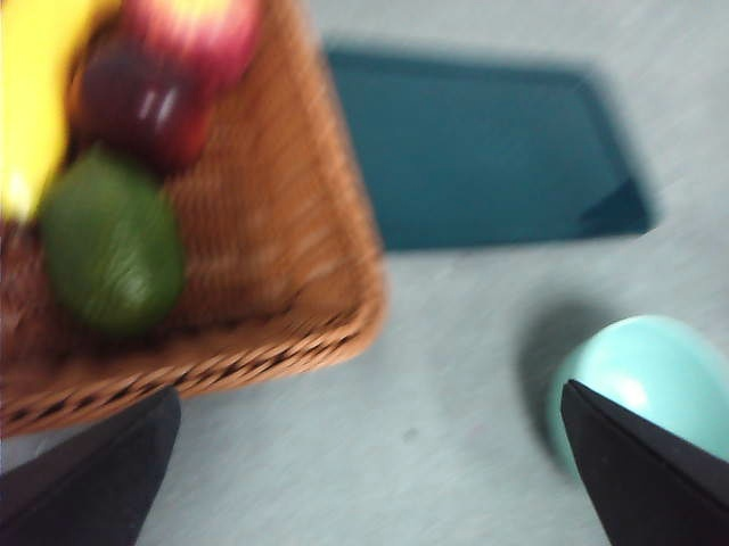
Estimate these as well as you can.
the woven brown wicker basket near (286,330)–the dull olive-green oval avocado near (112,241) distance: 8.7 cm
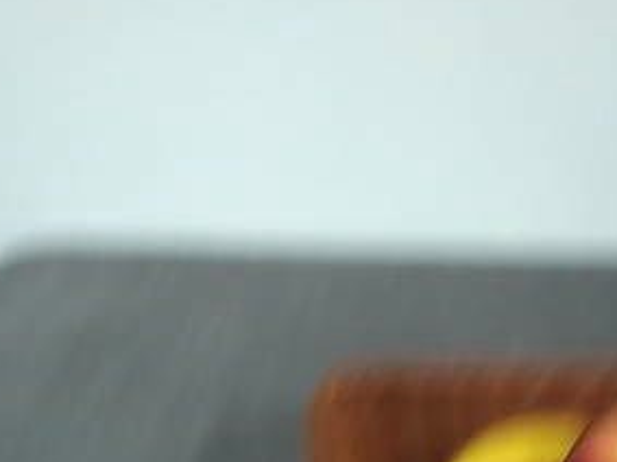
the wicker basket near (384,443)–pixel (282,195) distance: 31.2 cm
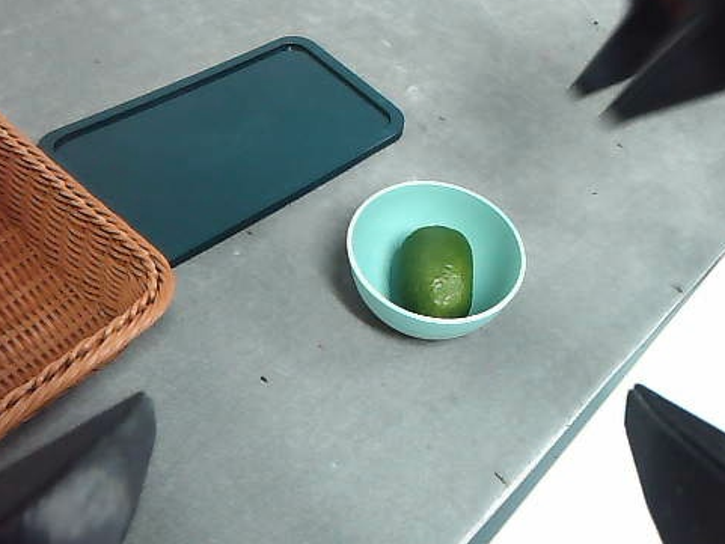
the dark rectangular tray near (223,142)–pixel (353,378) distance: 23.3 cm
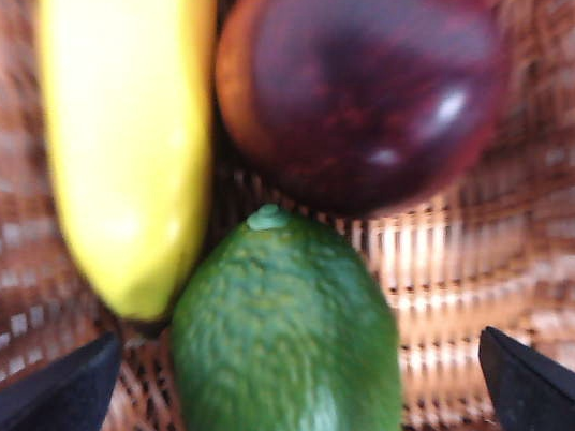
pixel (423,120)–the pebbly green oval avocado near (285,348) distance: 5.5 cm
